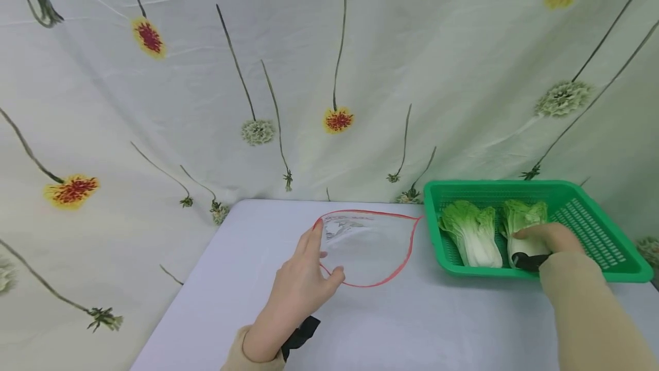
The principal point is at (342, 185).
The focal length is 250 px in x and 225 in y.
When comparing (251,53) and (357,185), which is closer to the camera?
(251,53)

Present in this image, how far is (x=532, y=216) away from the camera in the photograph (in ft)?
1.741

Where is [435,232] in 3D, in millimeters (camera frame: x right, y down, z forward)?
(196, 109, 523)

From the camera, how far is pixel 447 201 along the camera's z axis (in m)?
0.636

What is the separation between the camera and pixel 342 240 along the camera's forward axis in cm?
63.3

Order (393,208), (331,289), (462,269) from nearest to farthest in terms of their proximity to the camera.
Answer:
(331,289), (462,269), (393,208)

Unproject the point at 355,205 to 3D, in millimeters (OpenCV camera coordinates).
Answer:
(41, 66, 761)

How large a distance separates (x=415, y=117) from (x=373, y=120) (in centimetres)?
8.1

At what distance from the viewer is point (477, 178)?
61.7 cm

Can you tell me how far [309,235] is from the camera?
364 millimetres

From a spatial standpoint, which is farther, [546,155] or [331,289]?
[546,155]

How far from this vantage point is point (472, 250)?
51.0 cm

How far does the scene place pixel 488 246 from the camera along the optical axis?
0.509m

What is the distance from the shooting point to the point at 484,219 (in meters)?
0.565

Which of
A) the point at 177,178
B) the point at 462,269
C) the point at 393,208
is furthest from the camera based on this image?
the point at 393,208

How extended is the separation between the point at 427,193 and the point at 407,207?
128 millimetres

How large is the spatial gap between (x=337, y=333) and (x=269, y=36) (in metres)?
0.612

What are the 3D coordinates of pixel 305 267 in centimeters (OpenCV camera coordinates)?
(-4.8, 11.6, 32.0)

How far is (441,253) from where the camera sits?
0.486 metres

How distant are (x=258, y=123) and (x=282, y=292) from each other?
0.392 metres

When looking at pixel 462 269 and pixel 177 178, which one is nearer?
pixel 462 269

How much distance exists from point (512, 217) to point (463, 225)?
120 mm

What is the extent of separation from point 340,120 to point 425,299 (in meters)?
0.439
